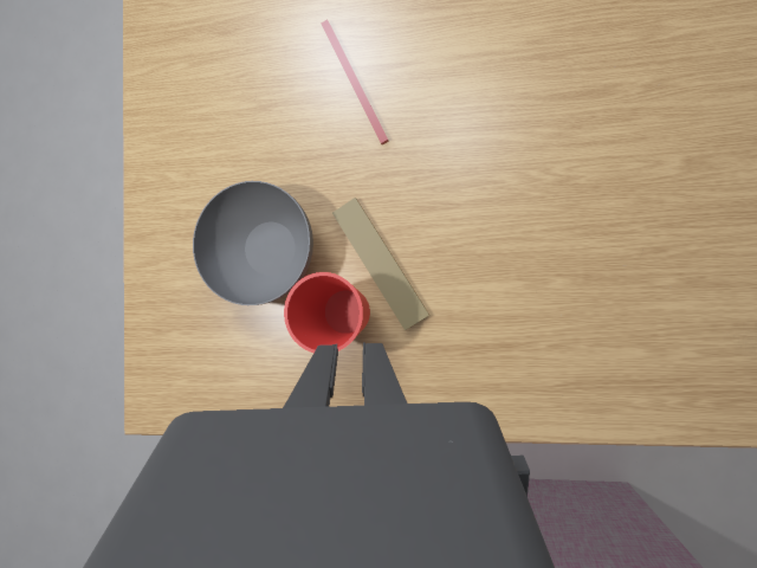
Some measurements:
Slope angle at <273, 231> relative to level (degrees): 0°
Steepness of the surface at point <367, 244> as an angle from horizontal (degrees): 0°
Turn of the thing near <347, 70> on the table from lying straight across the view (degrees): 64°
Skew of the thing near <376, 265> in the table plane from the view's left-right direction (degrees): 58°
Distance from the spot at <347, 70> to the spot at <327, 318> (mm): 257 mm
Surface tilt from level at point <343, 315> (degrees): 0°
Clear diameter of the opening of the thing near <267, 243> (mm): 118 mm
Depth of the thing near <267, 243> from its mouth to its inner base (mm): 48 mm
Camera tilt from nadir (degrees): 11°
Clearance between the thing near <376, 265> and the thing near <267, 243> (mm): 29 mm
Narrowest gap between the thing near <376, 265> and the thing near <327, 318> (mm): 16 mm
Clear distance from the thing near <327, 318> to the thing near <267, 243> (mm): 14 mm
